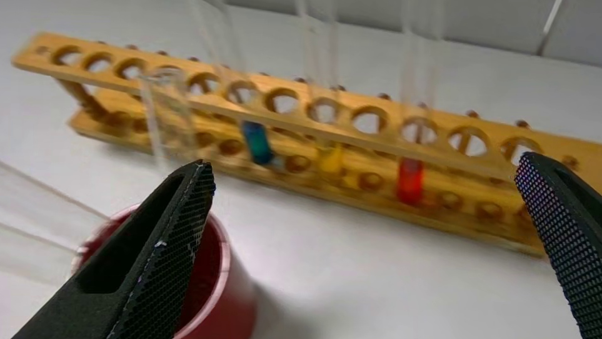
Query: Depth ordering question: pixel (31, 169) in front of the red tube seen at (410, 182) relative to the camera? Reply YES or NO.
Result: NO.
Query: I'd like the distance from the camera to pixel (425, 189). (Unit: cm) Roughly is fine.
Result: 30 cm.
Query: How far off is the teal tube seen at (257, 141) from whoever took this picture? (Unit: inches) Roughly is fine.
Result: 12 in.
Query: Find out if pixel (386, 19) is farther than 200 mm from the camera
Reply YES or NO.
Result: YES.
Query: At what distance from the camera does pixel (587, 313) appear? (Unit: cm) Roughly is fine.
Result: 8 cm.
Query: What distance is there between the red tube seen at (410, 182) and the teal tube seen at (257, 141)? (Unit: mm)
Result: 117 mm.
